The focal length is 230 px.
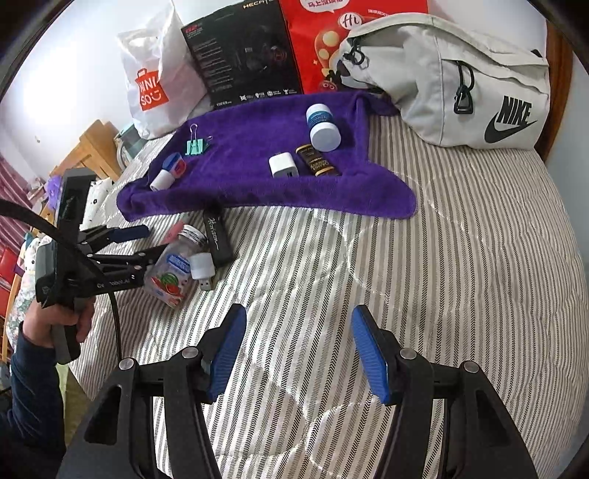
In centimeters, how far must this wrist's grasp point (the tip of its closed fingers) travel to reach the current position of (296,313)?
4.8

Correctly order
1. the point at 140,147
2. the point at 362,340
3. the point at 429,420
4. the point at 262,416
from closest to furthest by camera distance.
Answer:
the point at 429,420 < the point at 362,340 < the point at 262,416 < the point at 140,147

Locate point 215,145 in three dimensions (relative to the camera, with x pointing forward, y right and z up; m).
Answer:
(0.328, -0.138, 0.173)

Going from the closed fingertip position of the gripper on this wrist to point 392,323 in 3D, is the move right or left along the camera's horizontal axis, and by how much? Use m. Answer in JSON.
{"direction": "right", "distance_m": 0.070}

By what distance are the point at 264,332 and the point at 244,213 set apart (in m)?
0.13

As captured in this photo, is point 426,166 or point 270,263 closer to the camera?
point 270,263

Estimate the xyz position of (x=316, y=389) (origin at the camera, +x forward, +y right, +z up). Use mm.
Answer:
(142, 12, -101)

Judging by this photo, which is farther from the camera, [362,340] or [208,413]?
[208,413]

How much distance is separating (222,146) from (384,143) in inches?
9.69

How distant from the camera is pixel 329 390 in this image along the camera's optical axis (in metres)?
0.14

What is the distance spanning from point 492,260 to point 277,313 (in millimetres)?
207

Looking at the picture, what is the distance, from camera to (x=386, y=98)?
0.872 ft

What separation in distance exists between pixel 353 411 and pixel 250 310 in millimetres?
117

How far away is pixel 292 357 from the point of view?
158 millimetres

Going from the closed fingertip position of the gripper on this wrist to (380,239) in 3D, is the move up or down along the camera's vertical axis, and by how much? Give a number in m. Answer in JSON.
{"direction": "up", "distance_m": 0.046}

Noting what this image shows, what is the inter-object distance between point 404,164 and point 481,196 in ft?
0.33

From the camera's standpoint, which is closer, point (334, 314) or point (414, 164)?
point (334, 314)

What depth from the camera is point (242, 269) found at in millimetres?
206

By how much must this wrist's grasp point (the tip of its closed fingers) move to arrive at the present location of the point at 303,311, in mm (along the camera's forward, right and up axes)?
(46, 3, -12)

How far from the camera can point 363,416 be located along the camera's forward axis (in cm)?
12.5

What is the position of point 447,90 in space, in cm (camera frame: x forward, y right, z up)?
(16.5, 16.7, 18.0)

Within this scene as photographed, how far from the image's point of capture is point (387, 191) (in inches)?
7.37

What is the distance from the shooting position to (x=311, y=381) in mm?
146

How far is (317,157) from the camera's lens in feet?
0.79

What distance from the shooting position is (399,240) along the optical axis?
7.40 inches

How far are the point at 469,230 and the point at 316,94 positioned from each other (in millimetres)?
286

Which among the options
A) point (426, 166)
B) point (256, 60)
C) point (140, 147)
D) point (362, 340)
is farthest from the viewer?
point (140, 147)
